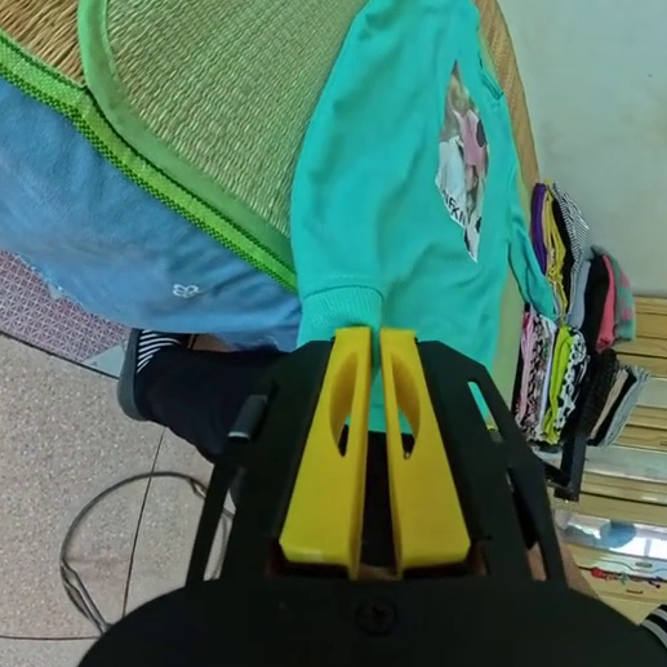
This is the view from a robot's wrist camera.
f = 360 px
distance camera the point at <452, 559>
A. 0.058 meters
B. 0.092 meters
A
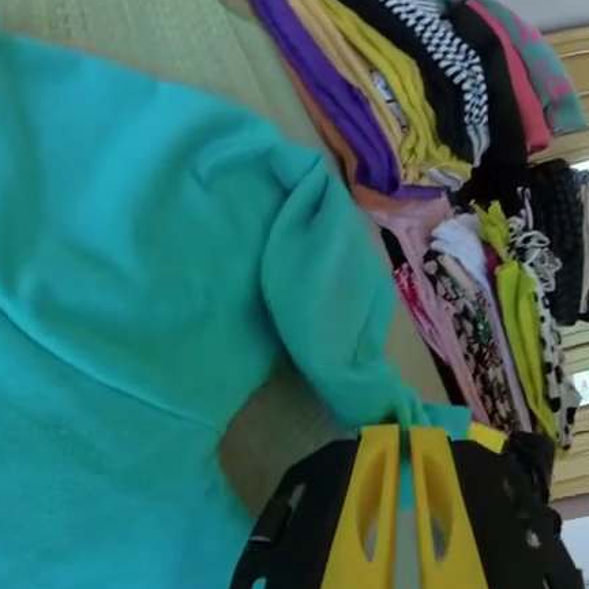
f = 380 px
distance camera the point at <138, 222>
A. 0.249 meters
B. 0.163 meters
A
